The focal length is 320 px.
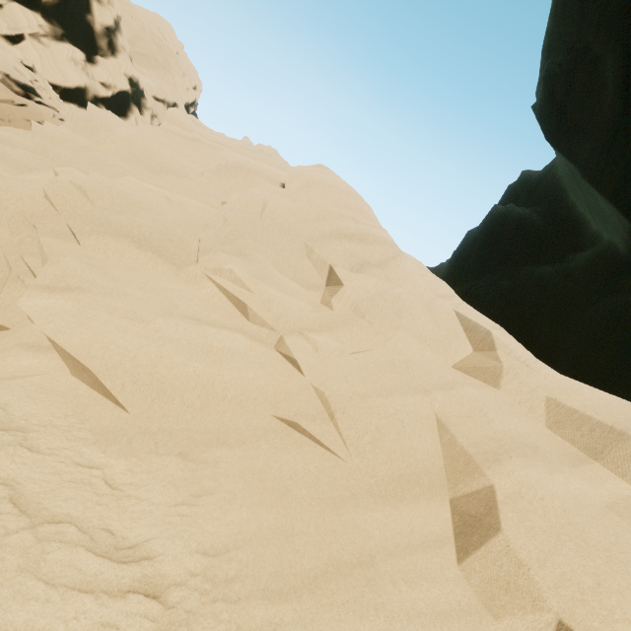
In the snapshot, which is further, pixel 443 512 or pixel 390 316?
pixel 390 316

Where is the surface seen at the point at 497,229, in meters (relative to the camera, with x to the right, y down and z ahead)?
(7.17, -3.40, 12.44)

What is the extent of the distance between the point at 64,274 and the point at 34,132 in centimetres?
484

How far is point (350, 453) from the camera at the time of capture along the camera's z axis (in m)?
2.96

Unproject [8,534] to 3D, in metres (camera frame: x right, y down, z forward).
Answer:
(-1.67, 1.19, 1.72)

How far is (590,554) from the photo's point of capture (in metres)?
2.08

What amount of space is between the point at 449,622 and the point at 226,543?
1.52 metres

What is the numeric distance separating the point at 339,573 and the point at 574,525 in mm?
1741

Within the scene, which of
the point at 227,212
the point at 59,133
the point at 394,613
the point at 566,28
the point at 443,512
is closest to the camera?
the point at 394,613

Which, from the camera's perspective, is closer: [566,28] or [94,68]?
[566,28]

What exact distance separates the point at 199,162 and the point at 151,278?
4.23 metres

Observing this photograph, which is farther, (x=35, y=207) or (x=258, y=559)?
(x=35, y=207)

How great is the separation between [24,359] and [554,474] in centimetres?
492

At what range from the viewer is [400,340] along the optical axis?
391 centimetres

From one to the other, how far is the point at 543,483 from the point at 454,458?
2.24 ft

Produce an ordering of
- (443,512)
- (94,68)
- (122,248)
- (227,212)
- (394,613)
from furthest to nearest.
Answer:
(94,68), (227,212), (122,248), (443,512), (394,613)

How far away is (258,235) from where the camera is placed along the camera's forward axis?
4652 mm

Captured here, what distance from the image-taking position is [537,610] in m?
1.95

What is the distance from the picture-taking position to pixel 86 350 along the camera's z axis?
107 inches

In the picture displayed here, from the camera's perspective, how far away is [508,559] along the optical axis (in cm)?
219

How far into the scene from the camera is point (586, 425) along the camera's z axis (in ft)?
9.96

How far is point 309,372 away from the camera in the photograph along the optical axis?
3467mm

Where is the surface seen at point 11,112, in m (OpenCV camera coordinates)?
(-16.15, -10.76, 16.75)
